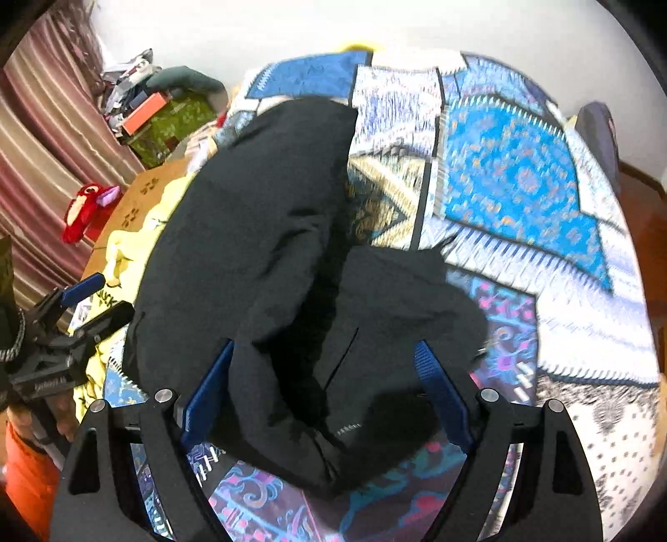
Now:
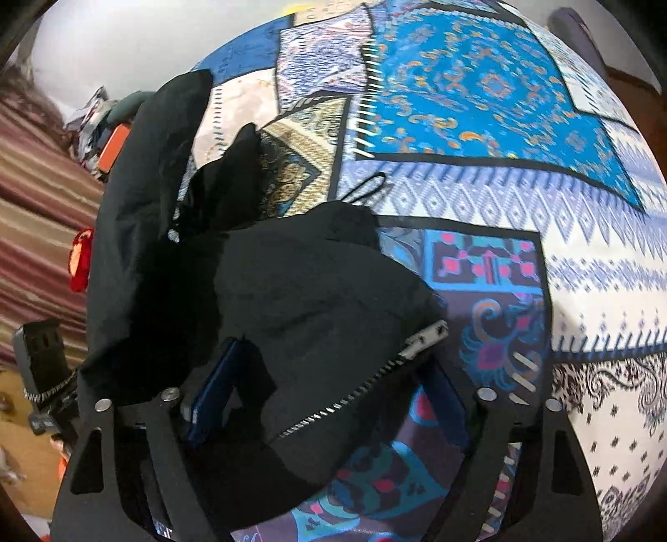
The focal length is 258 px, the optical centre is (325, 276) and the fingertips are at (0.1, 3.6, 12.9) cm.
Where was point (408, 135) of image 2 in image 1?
[469, 209]
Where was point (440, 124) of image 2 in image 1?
[490, 207]
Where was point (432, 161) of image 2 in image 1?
[481, 231]
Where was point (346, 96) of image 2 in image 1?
[424, 159]
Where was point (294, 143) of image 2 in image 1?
[387, 186]
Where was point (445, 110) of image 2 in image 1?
[495, 195]
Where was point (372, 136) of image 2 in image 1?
[445, 203]
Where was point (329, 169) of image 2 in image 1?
[413, 217]
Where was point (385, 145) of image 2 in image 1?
[453, 212]
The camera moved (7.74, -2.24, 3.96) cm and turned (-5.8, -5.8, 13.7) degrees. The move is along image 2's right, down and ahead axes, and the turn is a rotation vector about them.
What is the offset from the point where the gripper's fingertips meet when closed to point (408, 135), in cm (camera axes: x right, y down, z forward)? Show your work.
Same point in image 1: (469, 209)
Lens distortion: too large to triangulate
Depth by eye ≈ 14.2 cm
Right of the camera ≈ 5.4 cm
Down from the camera ≈ -9.1 cm
Offset = (right, down, depth) - fingertips = (5.4, -9.1, 14.2) - (0.1, 3.6, 12.9) = (5.3, -12.7, 1.3) cm
Would the fingertips close on that exact spot? no
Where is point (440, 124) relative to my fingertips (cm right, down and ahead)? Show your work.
Same point in image 1: (490, 207)
Lens distortion: too large to triangulate
Depth by eye ≈ 13.6 cm
Right of the camera ≈ 7.6 cm
Down from the camera ≈ -10.0 cm
Offset = (right, down, depth) - fingertips = (7.6, -10.0, 13.6) - (0.1, 3.6, 12.9) = (7.5, -13.6, 0.7) cm
Would the fingertips close on that exact spot? no
